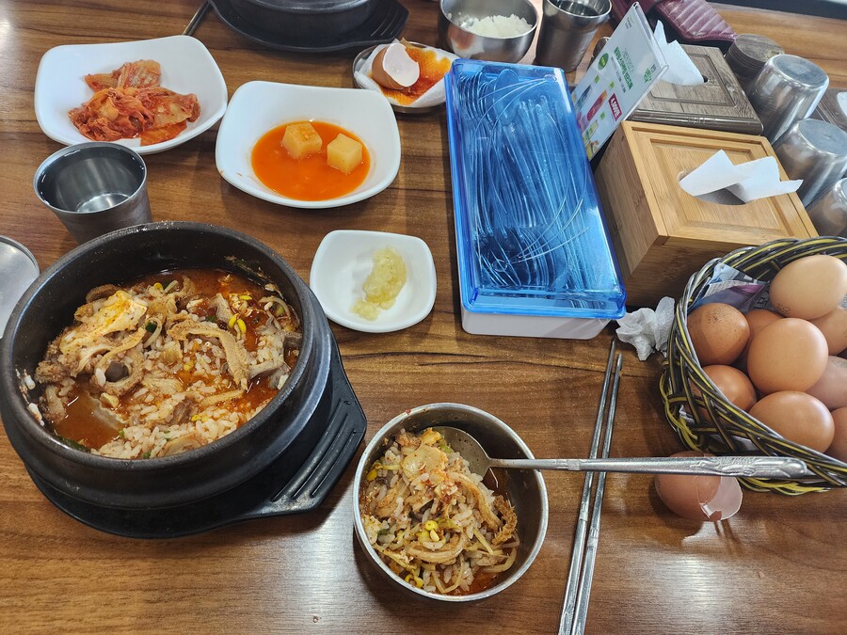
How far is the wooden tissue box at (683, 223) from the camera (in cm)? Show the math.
Edges: (626, 304), (811, 220)
True size ≈ 16.6 cm
Apparent size = √((811 − 626)² + (304 − 220)²) = 203 px
Focal length ≈ 560 px
Depth = focal length × true size / apparent size = 560 × 16.6 / 203 = 45.8 cm
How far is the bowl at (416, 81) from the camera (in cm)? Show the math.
Edges: (353, 67), (450, 67)
True size ≈ 10.2 cm
Apparent size = 450 − 353 = 97 px
Depth = focal length × true size / apparent size = 560 × 10.2 / 97 = 58.9 cm
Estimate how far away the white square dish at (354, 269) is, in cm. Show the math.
Edges: (309, 281), (437, 281)
True size ≈ 9.4 cm
Apparent size = 437 − 309 = 128 px
Depth = focal length × true size / apparent size = 560 × 9.4 / 128 = 41.1 cm
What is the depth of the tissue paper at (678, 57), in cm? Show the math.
Edges: (657, 21), (703, 83)
True size ≈ 6.8 cm
Apparent size = √((703 − 657)² + (83 − 21)²) = 77 px
Depth = focal length × true size / apparent size = 560 × 6.8 / 77 = 49.5 cm
